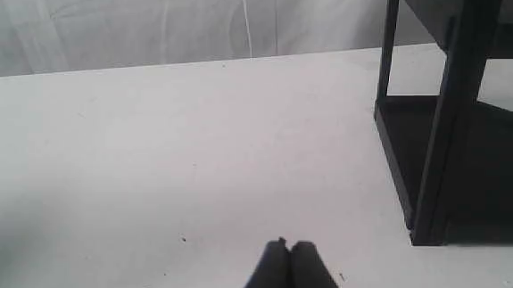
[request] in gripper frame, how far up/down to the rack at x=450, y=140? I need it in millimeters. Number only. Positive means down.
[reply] 24
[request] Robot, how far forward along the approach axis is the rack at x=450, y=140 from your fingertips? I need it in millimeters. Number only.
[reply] 184
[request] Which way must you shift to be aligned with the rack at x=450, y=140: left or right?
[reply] right
